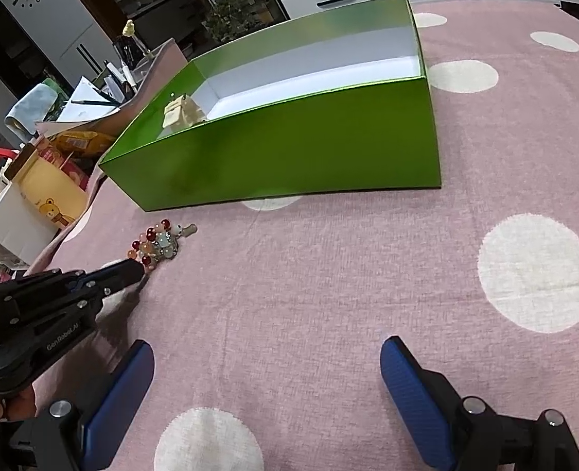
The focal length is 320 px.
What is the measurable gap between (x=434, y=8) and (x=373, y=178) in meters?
0.415

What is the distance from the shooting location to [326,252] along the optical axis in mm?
183

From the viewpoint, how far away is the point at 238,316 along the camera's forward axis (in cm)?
18.0

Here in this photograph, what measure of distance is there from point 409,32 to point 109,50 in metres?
2.772

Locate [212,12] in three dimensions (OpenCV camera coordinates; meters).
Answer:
(-0.450, -1.404, 1.575)

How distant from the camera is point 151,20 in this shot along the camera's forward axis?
2.443m

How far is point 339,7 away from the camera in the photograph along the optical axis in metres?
0.260

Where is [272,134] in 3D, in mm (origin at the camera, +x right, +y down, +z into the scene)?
(-10, -59, 178)

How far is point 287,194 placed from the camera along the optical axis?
221 millimetres

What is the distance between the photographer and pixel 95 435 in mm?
58

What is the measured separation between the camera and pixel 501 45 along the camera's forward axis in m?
0.247

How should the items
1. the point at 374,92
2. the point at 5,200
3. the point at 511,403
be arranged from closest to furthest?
1. the point at 511,403
2. the point at 374,92
3. the point at 5,200

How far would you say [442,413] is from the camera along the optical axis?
0.069 metres

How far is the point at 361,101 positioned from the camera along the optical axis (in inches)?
5.68

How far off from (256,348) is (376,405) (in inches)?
2.83

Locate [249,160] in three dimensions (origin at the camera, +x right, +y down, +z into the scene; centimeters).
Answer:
(-2.5, -4.9, 20.1)

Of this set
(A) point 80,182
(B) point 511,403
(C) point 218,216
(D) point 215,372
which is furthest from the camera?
(A) point 80,182

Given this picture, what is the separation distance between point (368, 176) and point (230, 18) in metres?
1.963

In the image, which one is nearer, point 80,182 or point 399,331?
point 399,331

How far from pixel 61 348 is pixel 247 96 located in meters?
0.342

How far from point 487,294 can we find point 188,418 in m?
0.170

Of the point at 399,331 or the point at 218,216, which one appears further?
the point at 218,216
